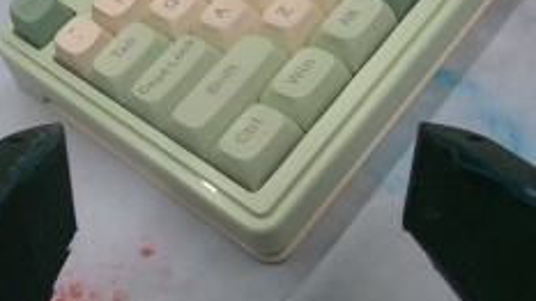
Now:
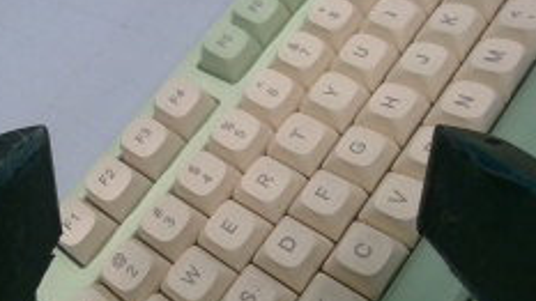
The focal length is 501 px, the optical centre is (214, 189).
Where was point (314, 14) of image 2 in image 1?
out of view
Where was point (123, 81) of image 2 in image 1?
out of view
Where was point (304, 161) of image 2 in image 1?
out of view
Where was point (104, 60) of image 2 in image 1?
out of view
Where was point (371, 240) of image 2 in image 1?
out of view
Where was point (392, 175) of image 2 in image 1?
out of view
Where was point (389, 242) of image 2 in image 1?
out of view
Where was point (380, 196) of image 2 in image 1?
out of view
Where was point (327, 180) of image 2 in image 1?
out of view
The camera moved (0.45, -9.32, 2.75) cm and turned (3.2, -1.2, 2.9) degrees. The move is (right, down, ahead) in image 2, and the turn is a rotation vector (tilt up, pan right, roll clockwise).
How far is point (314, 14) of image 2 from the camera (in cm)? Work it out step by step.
In image 1: out of view, so can't triangulate
Depth ≈ 17.9 cm
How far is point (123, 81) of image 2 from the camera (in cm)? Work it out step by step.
In image 1: out of view, so can't triangulate
Depth ≈ 25.2 cm
